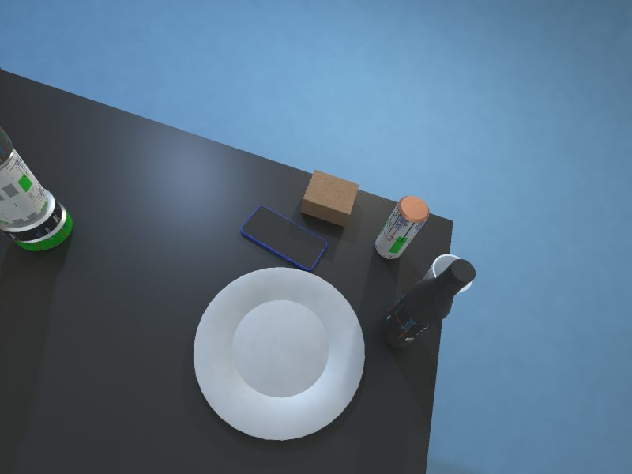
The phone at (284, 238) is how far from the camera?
685 millimetres.
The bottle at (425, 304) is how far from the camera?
495 millimetres.
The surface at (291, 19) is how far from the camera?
2142 millimetres.
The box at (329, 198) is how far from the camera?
703 millimetres.
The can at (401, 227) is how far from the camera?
615 millimetres.
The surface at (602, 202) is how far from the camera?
1778 millimetres.
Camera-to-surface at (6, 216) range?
Roughly 533 millimetres.
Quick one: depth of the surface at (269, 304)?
That's 621 millimetres.
